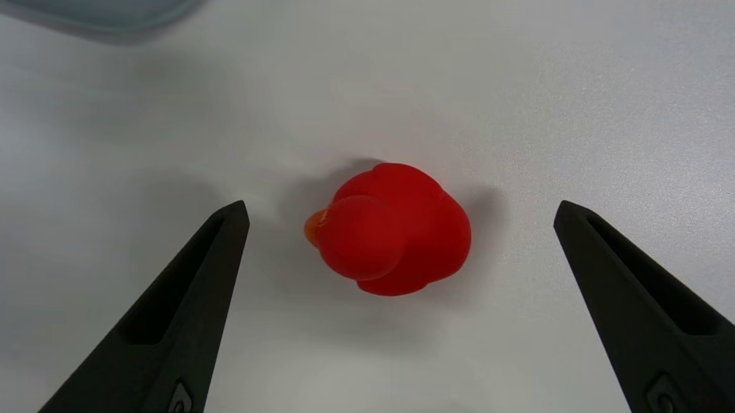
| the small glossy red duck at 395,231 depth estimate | 12 cm. |
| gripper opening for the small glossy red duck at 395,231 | 5 cm. |
